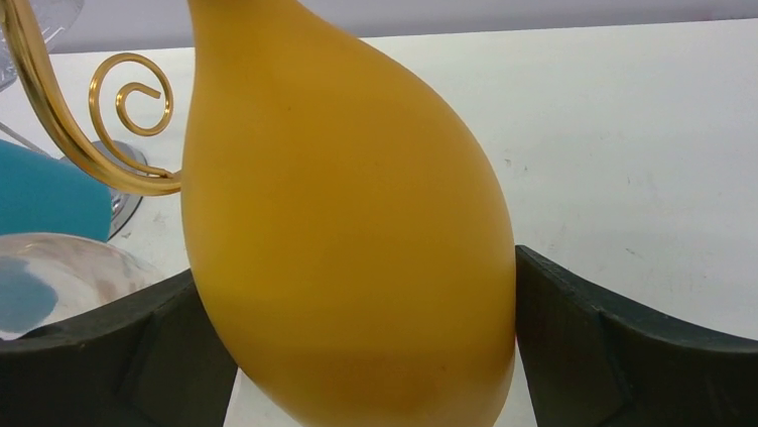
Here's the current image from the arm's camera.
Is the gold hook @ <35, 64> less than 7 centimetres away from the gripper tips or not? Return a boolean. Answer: false
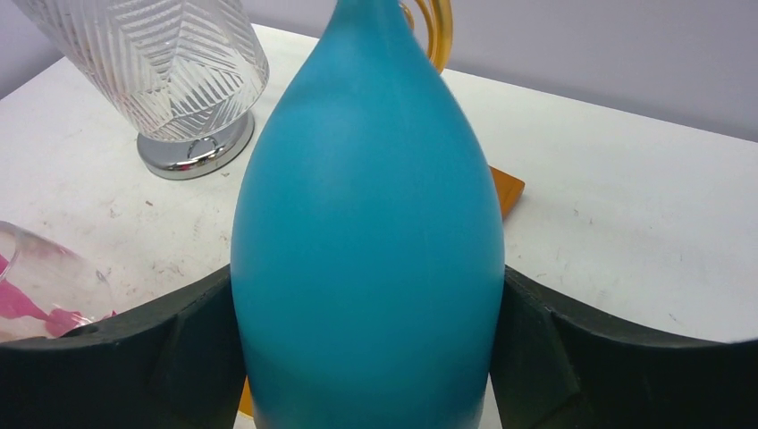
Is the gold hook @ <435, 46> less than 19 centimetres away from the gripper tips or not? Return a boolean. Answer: true
